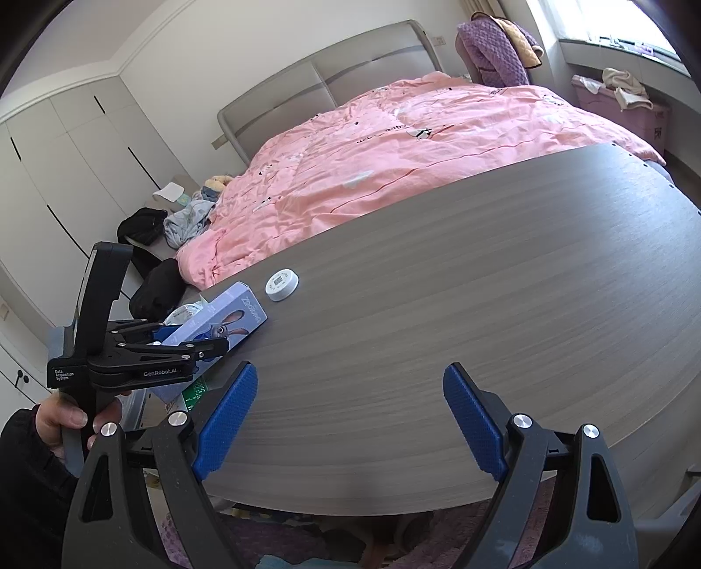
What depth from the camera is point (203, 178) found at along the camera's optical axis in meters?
2.266

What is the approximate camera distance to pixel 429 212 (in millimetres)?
276

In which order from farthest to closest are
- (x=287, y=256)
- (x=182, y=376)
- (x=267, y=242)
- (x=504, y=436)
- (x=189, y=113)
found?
(x=189, y=113), (x=267, y=242), (x=287, y=256), (x=182, y=376), (x=504, y=436)

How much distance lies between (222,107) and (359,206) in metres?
2.251

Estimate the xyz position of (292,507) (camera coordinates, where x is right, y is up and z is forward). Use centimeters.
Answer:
(-4.0, -14.5, 13.6)

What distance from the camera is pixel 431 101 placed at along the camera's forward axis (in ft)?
3.177

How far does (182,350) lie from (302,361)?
0.334 ft

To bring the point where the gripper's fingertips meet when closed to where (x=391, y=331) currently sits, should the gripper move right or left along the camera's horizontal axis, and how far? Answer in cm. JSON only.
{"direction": "right", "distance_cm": 3.0}

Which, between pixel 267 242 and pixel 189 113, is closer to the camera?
pixel 267 242

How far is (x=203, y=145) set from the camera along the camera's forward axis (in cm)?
203.1

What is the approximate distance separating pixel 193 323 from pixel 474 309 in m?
0.250

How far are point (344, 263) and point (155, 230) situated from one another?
66.62 inches

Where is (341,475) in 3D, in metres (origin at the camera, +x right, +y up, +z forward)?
(-0.006, -0.115, 0.142)

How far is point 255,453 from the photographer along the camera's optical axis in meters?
0.177

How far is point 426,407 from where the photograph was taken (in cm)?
15.1

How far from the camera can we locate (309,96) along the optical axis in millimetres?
1686

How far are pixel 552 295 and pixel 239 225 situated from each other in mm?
869

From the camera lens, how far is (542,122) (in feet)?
1.504

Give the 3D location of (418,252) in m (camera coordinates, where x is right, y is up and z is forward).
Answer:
(0.063, 0.038, 0.243)

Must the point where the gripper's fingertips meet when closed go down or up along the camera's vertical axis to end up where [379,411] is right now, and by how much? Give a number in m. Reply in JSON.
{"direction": "down", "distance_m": 0.041}

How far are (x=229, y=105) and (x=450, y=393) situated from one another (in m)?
2.550

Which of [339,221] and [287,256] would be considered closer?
[287,256]

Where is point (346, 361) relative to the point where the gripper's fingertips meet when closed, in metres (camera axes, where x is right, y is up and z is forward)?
(-0.005, -0.016, 0.072)

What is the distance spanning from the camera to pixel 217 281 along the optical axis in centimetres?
67.0

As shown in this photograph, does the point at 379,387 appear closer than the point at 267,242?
Yes

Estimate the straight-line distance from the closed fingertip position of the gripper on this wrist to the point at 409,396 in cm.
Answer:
5.7

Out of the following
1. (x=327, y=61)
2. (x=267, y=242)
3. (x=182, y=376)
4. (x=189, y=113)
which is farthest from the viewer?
(x=189, y=113)
